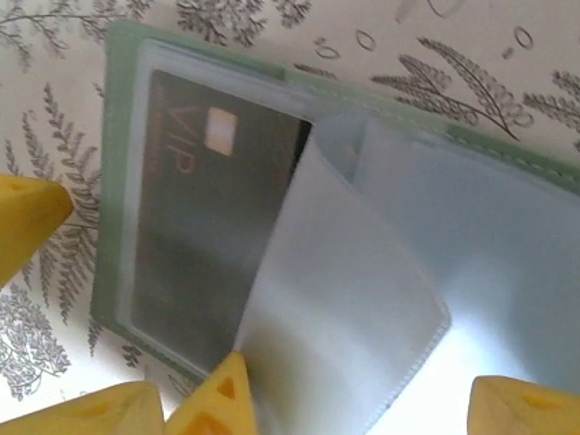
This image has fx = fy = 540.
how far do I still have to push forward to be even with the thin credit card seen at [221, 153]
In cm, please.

6.2

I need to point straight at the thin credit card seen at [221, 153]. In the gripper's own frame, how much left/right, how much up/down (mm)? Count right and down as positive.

-24, -24

